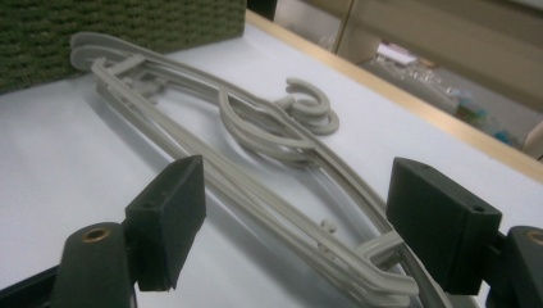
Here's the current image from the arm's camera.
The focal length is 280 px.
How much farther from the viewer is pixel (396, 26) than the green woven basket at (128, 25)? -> 47.7 inches
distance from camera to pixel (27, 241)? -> 7.4 inches
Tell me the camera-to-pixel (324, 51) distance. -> 21.0 inches
